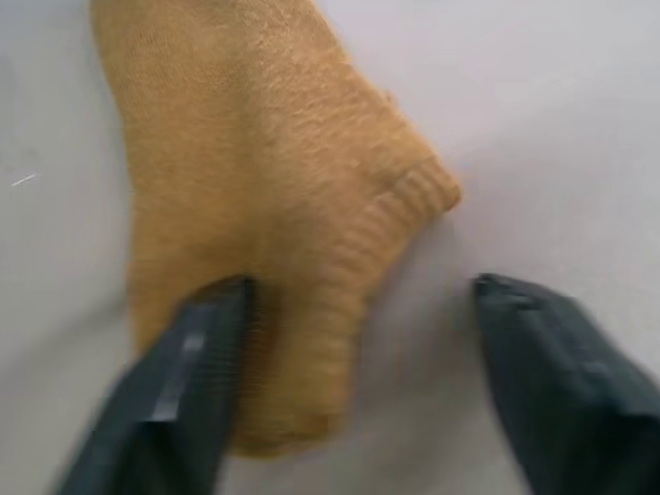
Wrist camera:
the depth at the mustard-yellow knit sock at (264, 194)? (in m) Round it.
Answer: approximately 0.10 m
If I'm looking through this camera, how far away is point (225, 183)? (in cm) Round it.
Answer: approximately 11 cm
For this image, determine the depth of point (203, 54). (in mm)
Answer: approximately 126 mm
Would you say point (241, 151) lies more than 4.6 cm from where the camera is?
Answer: yes
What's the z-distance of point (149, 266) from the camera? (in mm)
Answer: approximately 106 mm
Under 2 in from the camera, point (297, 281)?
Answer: no
